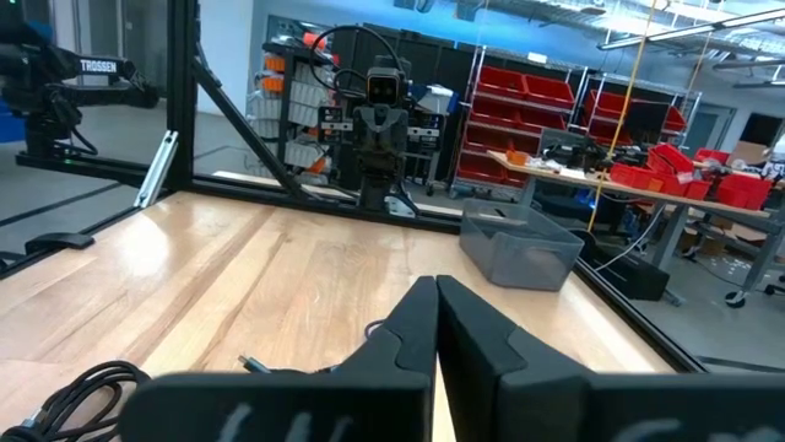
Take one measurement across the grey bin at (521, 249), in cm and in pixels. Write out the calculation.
Actual size ≈ 18.7 cm
Edge pixels: (460, 239), (578, 254)
Size in pixels = √((578 - 460)² + (254 - 239)²) = 119 px
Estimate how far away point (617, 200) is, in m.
3.354
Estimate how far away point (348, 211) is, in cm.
73.6
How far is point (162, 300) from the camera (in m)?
0.395
